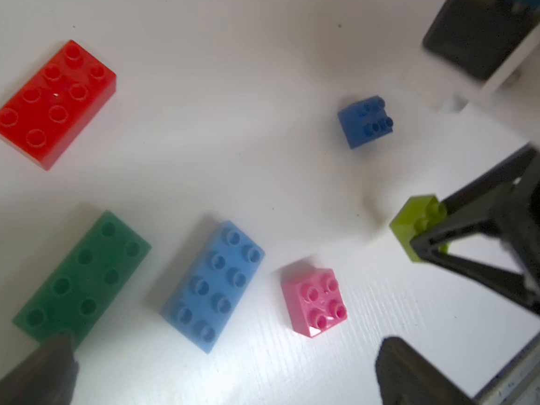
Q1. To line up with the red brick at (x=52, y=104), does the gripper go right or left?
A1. left

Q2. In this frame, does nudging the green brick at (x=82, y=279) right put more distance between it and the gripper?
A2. no

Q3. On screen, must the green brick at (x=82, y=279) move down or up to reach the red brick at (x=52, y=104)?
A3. up

